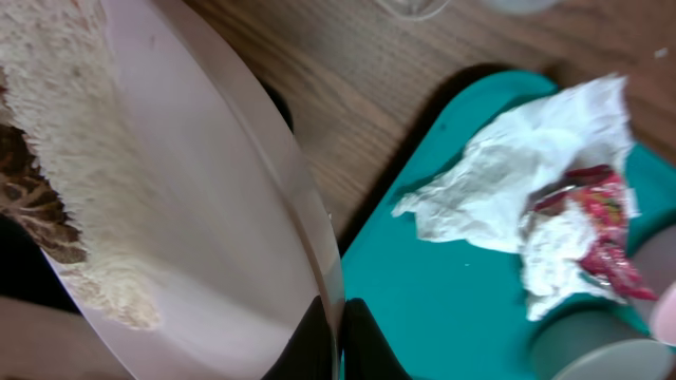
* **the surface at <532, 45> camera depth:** 21.1cm.
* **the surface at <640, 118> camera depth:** 24.5cm.
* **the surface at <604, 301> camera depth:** 33.2cm.
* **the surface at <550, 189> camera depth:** 24.6cm.
